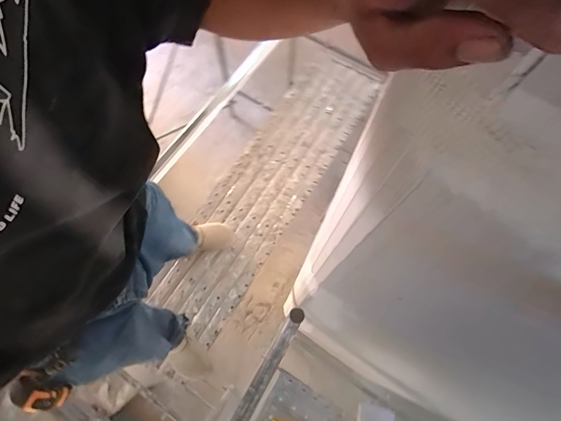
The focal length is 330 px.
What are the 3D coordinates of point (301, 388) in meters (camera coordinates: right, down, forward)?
(0.078, 0.669, 1.235)

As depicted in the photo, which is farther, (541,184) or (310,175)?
(310,175)

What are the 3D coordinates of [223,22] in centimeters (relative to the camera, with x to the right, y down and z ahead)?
(-5.9, -19.5, 34.2)

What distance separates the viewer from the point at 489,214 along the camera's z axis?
20.5 cm

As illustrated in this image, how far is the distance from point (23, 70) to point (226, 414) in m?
2.318

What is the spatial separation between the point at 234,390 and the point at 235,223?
1.331m

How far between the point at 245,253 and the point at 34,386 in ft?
2.955

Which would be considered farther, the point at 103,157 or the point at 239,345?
the point at 239,345

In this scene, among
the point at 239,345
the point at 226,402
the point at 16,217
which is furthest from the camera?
the point at 239,345

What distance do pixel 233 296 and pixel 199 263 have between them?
20.2 cm

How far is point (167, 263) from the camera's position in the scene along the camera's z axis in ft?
4.584

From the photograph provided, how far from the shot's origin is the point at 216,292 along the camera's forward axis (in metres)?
1.344

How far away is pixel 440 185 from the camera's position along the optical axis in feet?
0.721

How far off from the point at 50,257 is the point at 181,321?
3.220ft

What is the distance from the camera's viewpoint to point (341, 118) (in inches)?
64.98

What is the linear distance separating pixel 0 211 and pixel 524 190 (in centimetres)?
32.4

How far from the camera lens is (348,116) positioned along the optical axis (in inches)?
65.32

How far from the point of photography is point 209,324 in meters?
1.290

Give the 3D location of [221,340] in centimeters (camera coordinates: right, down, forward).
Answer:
(-42.7, 94.7, 239.4)

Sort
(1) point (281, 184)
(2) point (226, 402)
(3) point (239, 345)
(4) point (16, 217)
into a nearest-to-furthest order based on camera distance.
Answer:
(4) point (16, 217), (1) point (281, 184), (2) point (226, 402), (3) point (239, 345)

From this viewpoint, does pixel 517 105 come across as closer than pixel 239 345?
Yes

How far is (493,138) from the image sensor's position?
6.45 inches

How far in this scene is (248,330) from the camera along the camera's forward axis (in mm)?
2414
